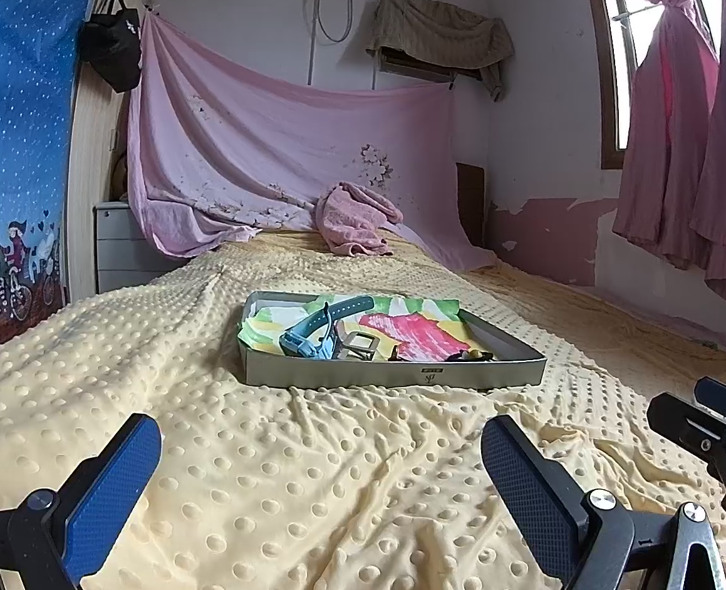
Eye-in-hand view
Query: Which sits in front relative to the camera, the shallow grey box at 390,369 or the wall at 265,23?
Result: the shallow grey box
Query: what is distance between the pink towel at 359,220 and the shallow grey box at 390,369
Result: 1.15 metres
Query: Hey, which is nearer the camera, the point at 66,411 or the pink towel at 359,220?
Result: the point at 66,411
Query: the depth at the point at 491,269?
Result: 1.64 metres
Query: distance the wall at 265,23 and the point at 66,411
Result: 2.16 metres
Query: From the camera, how far is the point at 467,160?
Result: 2.04 metres
